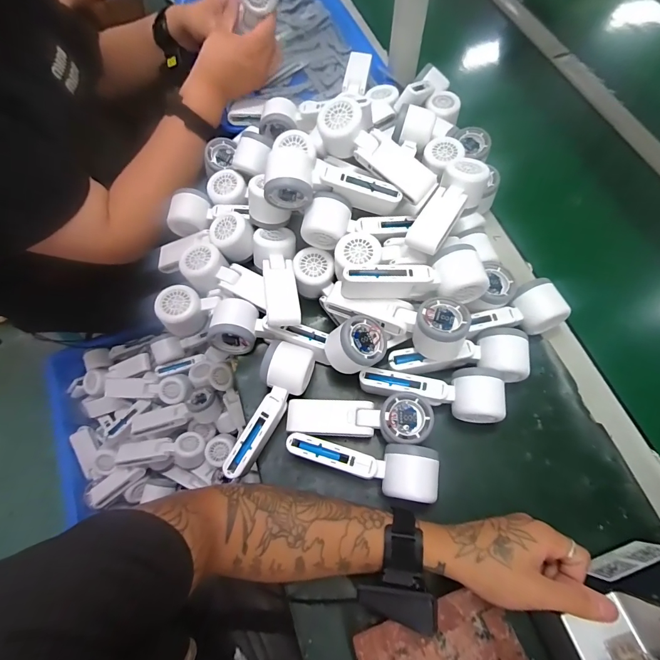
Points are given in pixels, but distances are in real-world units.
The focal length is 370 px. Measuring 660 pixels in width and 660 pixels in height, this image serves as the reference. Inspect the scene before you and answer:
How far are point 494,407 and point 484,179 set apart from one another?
0.938 feet

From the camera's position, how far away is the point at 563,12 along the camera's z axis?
3.914ft

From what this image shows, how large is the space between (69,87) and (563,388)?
879 millimetres

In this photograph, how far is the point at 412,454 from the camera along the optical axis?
0.397 meters

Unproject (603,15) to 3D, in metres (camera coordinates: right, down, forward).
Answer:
(0.798, -0.915, 1.084)

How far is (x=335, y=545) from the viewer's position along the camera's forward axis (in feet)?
1.147

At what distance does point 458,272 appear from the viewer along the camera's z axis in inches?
16.89

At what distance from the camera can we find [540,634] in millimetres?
374

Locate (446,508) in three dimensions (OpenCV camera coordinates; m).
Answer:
(0.130, 0.200, 0.417)

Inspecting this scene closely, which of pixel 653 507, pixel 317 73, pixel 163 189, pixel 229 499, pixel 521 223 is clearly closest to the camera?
pixel 229 499

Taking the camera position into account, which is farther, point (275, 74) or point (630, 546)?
point (275, 74)

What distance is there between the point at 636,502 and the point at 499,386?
18.9 centimetres

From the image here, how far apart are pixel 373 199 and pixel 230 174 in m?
0.227

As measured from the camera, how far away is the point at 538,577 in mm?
312

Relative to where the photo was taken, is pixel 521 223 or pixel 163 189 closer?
pixel 163 189

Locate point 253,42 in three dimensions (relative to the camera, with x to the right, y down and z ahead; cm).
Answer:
(-11.2, -42.1, 54.6)

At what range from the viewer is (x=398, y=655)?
337mm

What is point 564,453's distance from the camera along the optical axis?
436 millimetres

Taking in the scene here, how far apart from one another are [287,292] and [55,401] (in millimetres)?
680

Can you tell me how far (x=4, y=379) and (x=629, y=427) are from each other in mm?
1600

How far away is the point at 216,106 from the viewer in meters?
0.568

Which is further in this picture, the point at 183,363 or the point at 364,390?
the point at 183,363

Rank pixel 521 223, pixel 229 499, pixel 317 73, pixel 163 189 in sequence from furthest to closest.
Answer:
pixel 521 223 > pixel 317 73 > pixel 163 189 > pixel 229 499
